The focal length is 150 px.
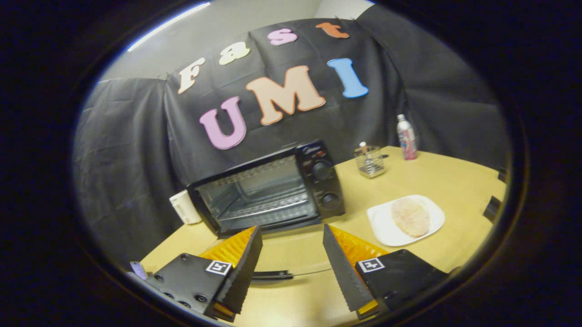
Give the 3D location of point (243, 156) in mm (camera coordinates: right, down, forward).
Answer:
(-291, -87, 798)

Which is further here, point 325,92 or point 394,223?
point 325,92

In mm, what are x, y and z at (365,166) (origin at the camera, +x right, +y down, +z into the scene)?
(241, -12, 470)

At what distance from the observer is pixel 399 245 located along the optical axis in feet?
0.514

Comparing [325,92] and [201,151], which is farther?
[201,151]

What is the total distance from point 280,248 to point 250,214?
0.126 metres

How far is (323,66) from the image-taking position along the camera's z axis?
0.620 meters

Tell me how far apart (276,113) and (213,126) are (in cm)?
39.4

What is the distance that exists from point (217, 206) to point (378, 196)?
0.419 metres

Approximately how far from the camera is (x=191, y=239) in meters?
0.361

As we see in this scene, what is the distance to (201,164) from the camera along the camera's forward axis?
0.828 metres

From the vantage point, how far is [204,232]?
15.90 inches

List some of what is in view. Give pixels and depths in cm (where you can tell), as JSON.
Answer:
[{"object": "white plate", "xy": [380, 225], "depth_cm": 22.8}, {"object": "wooden table", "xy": [454, 177]}, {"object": "flat pale pinkish round", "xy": [411, 216], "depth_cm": 19.5}, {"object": "black toaster oven", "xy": [273, 193]}, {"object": "pink-labelled bottle", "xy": [406, 136], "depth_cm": 41.5}, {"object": "small wire basket", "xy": [370, 162]}]

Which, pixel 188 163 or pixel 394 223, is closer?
pixel 394 223

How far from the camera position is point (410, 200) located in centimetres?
24.1

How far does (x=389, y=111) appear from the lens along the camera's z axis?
2.202 ft

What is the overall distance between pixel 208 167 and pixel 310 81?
0.832 metres

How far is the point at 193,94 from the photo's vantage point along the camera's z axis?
2.343 feet
